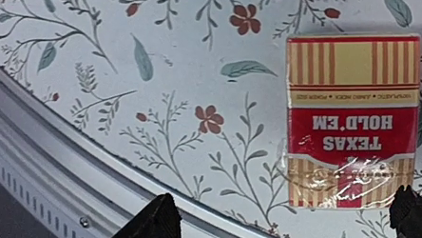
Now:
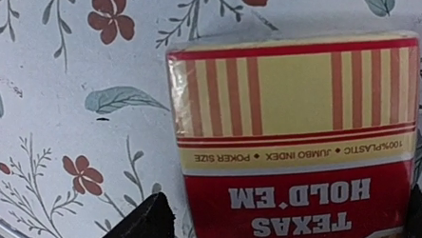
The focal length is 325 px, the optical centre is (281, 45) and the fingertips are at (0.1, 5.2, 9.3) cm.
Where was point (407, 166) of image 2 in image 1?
[414, 111]
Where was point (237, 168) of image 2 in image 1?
[319, 104]
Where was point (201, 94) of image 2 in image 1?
[303, 61]
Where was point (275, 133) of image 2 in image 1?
[341, 83]
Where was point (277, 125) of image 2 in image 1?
[342, 79]
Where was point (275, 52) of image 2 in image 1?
[343, 40]
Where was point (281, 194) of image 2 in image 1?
[342, 121]
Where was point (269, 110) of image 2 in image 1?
[338, 71]
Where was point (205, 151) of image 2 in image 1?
[303, 93]
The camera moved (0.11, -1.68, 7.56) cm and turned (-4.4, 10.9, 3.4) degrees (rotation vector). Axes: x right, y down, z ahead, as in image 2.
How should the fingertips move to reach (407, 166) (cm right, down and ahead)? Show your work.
Match in image 1: (414, 111)
Lens distortion: noticeable, but triangulation still works here
With the camera's turn undone = (414, 111) rotated by (4.4, -10.9, -3.4) degrees = (348, 77)
Shift in y = 77 - 166 = -89 px
Pixels from centre = 77 - 45 = 32 px
Depth = (focal length × move down - pixels from centre × move ahead) / shift = (325 × (-1.68) - 32 × 7.56) / (-89) = (-546 - 241.92) / (-89) = -787.92 / (-89) = 8.9 cm
Right of the camera ≈ 3.8 cm
Down from the camera ≈ 3.6 cm
From the fingertips = (right, down, depth) - fingertips = (3.8, 3.6, 8.9) - (0.1, 5.2, 9.3) = (3.7, -1.6, -0.4) cm
Would the fingertips close on that exact spot? maybe
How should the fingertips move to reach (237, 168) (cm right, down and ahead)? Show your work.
Match in image 1: (319, 104)
Lens distortion: small
With the camera's turn undone = (319, 104) rotated by (4.4, -10.9, -3.4) degrees = (260, 78)
Shift in y = 78 - 168 = -90 px
Pixels from centre = 78 - 45 = 33 px
Depth = (focal length × move down - pixels from centre × move ahead) / shift = (325 × (-1.68) - 33 × 7.56) / (-90) = (-546 - 249.48) / (-90) = -795.48 / (-90) = 8.8 cm
Right of the camera ≈ -1.3 cm
Down from the camera ≈ 3.5 cm
From the fingertips = (right, down, depth) - fingertips = (-1.3, 3.5, 8.8) - (0.1, 5.2, 9.3) = (-1.4, -1.7, -0.5) cm
Would the fingertips close on that exact spot? maybe
